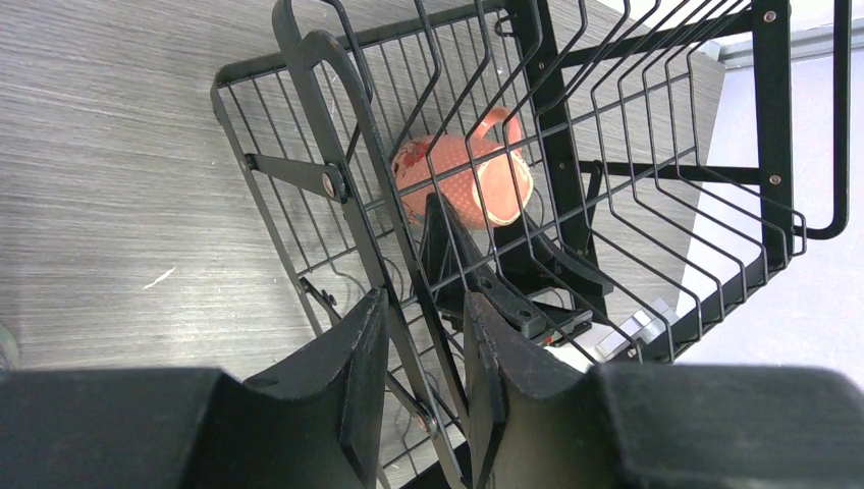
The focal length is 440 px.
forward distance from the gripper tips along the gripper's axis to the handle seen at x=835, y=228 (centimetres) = 9.1
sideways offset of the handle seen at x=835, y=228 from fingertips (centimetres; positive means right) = 24.1
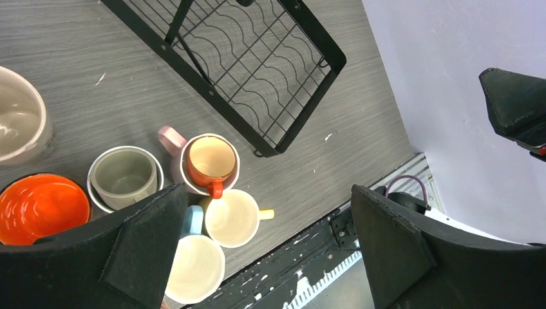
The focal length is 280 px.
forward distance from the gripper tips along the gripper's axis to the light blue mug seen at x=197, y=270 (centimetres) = 3.3
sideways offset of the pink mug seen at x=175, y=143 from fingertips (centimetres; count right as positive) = -12.5
